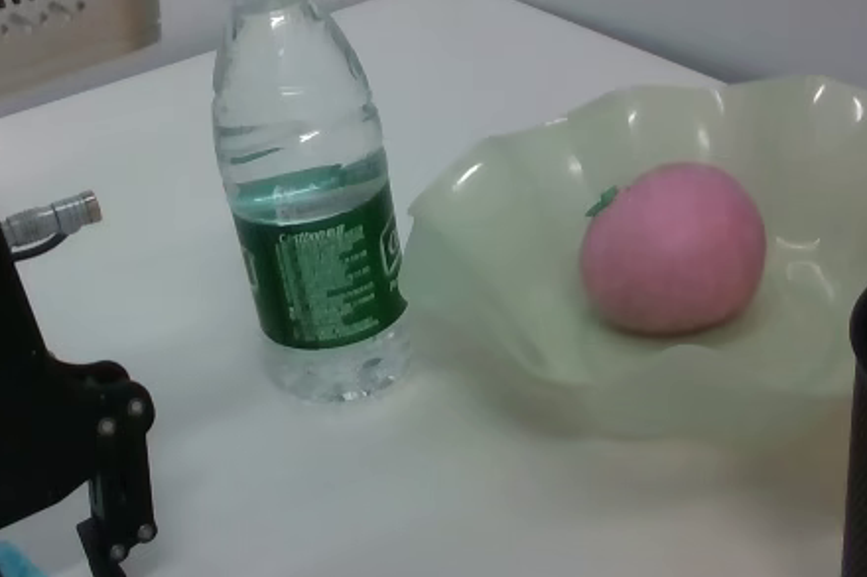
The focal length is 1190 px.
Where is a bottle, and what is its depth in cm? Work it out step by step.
Location: (308, 174)
Edges: (220, 176), (383, 136)
Apparent span = sqrt((383 - 220)^2 + (176 - 136)^2) = 168 px
Actual span: about 5.9 cm
Depth = focal length * actual span / apparent span = 1190 * 5.9 / 168 = 41.8 cm
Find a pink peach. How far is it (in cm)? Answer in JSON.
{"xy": [672, 247], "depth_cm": 42.2}
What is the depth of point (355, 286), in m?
0.43
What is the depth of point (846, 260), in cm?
46.0
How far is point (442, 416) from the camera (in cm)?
43.9
